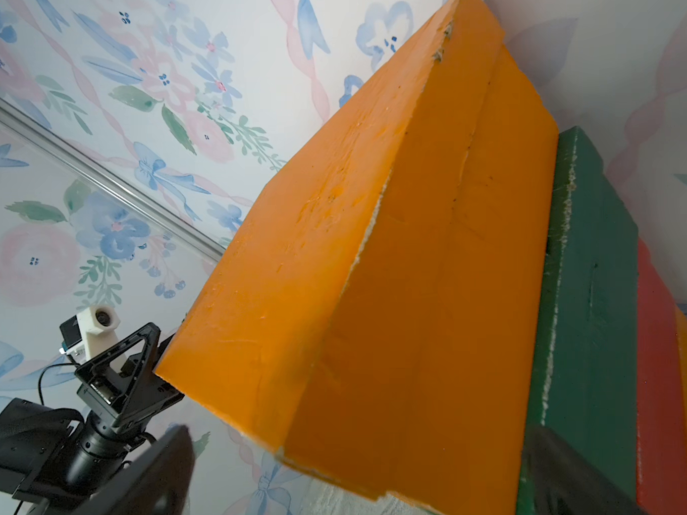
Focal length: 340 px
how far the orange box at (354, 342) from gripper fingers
The orange box at (354, 342) is 0.028 m away.
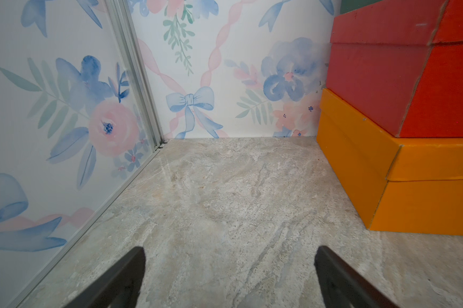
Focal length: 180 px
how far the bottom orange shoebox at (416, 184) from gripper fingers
The bottom orange shoebox at (416, 184) is 0.215 m away.
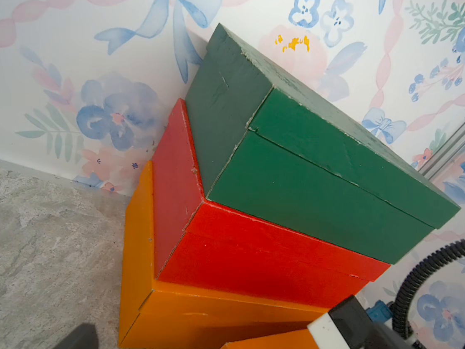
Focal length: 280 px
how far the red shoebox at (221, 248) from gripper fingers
The red shoebox at (221, 248) is 0.212 m away.
